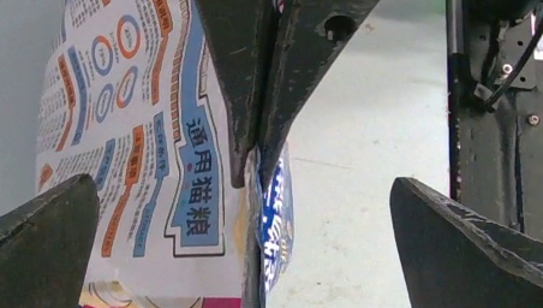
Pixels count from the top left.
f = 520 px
> The surface at (25, 157) from the surface at (53, 31), distance?
approx 4.9 in
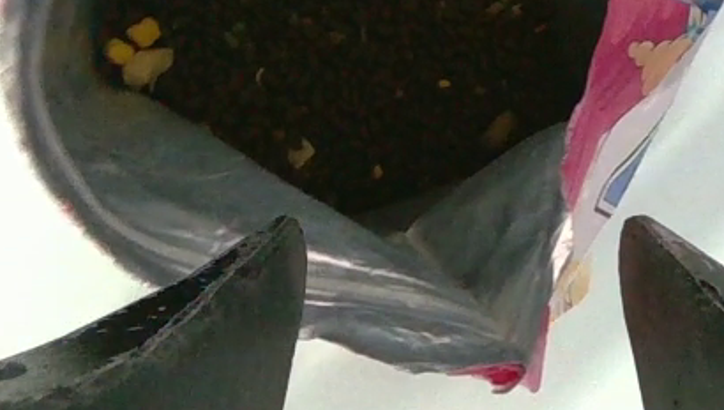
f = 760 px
> The surface at (244, 359) from the surface at (188, 82), distance?
approx 9.8 in
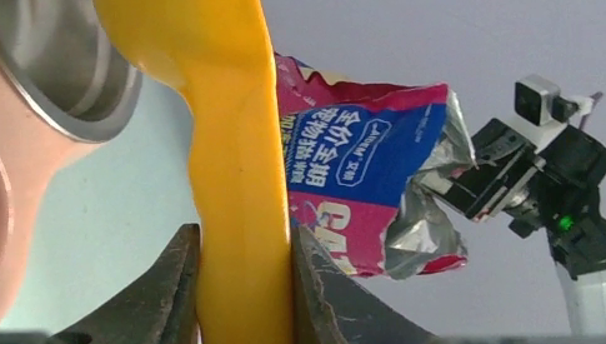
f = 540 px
> The surface at (600, 290) from the surface at (273, 277), distance?
approx 25.3 in
